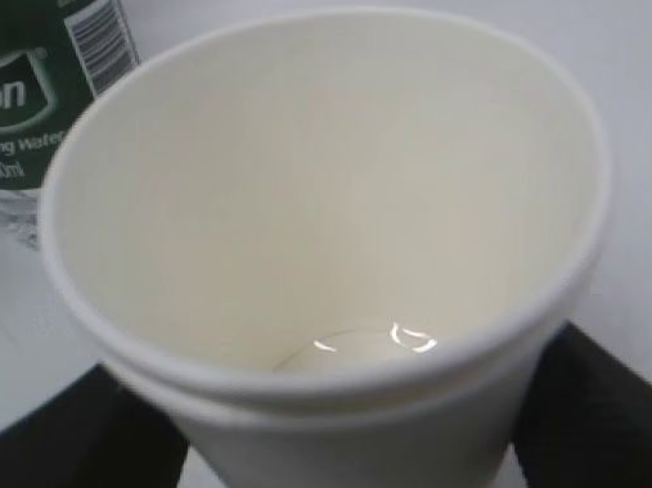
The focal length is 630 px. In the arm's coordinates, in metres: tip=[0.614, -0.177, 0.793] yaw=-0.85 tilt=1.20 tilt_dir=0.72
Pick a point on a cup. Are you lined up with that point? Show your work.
Cup: at (322, 227)
Going straight down, the gripper lands at: (352, 424)
Offset right in the picture ≈ -0.006 m
Offset up in the picture ≈ 0.022 m
Picture right, in the arm's axes = (cos(yaw), sin(yaw)) = (cos(-0.85), sin(-0.85)) = (0.660, -0.751)
Picture up, in the arm's axes = (-sin(yaw), cos(yaw)) = (0.751, 0.660)
Move = offset right × picture right + offset up × picture up = -0.006 × (0.660, -0.751) + 0.022 × (0.751, 0.660) = (0.013, 0.019) m
New position = tip + move = (0.614, -0.177) + (0.013, 0.019) = (0.627, -0.158) m
Distance to move = √(0.013² + 0.019²) = 0.023 m
Lined up (within 0.02 m)? 0.023 ≥ 0.02, so no
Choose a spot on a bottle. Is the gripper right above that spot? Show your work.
Bottle: at (36, 31)
Going straight down, the gripper lands at: (352, 424)
Offset right in the picture ≈ -0.073 m
Offset up in the picture ≈ 0.071 m
Picture right, in the arm's axes = (cos(yaw), sin(yaw)) = (cos(-0.85), sin(-0.85)) = (0.660, -0.751)
Picture up, in the arm's axes = (-sin(yaw), cos(yaw)) = (0.751, 0.660)
Move = offset right × picture right + offset up × picture up = -0.073 × (0.660, -0.751) + 0.071 × (0.751, 0.660) = (0.005, 0.102) m
New position = tip + move = (0.614, -0.177) + (0.005, 0.102) = (0.619, -0.075) m
Distance to move = √(0.005² + 0.102²) = 0.102 m
Lined up (within 0.02 m)? 0.102 ≥ 0.02, so no
